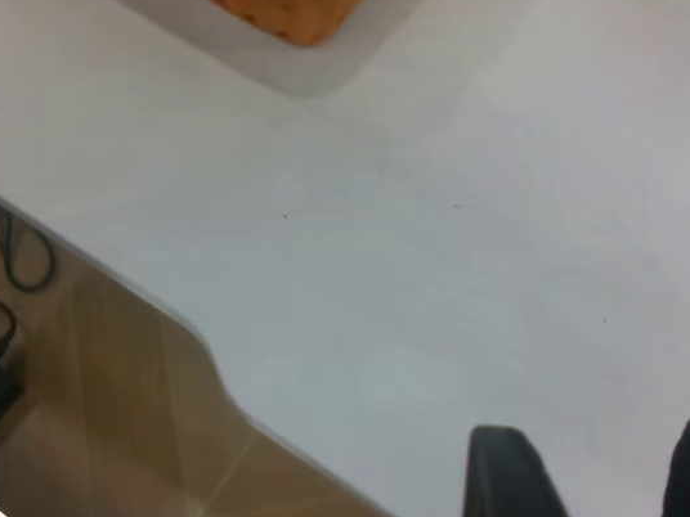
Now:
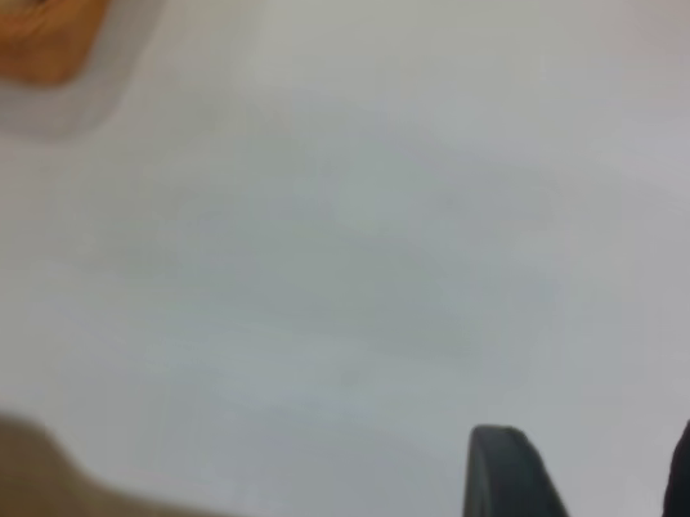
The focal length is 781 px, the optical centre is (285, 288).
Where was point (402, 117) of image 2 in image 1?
[623, 169]
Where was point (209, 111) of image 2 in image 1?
[435, 107]
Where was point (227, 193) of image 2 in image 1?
[427, 189]
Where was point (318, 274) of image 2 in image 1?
[489, 292]
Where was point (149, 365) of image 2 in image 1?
[306, 322]
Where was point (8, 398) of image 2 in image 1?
[177, 306]
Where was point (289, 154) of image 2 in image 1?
[498, 171]
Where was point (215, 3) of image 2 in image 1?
[475, 8]
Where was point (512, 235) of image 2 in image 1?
out of view
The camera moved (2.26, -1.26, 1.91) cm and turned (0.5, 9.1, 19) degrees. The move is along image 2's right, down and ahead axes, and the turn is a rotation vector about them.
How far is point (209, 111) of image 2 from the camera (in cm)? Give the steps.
Same point in image 1: (435, 107)
Lens distortion: small
Corrected for the turn = (435, 107) rotated by (-0.5, -9.1, -19) degrees = (247, 98)
Disparity in x = 247 − 209 = 38 px
Pixels from centre = 247 − 285 = -38 px
Depth = (focal length × move right − pixels from centre × move ahead) ÷ disparity = (781 × 2.26 − (-38) × 1.91) ÷ 38 = (1765.06 − (-72.58)) ÷ 38 = 1837.64 ÷ 38 = 48.4 cm
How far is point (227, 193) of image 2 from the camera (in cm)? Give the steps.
Same point in image 1: (427, 189)
Lens distortion: small
Corrected for the turn = (427, 189) rotated by (-0.5, -9.1, -19) degrees = (265, 177)
Disparity in x = 265 − 227 = 38 px
Pixels from centre = 265 − 285 = -20 px
Depth = (focal length × move right − pixels from centre × move ahead) ÷ disparity = (781 × 2.26 − (-20) × 1.91) ÷ 38 = (1765.06 − (-38.2)) ÷ 38 = 1803.26 ÷ 38 = 47.5 cm
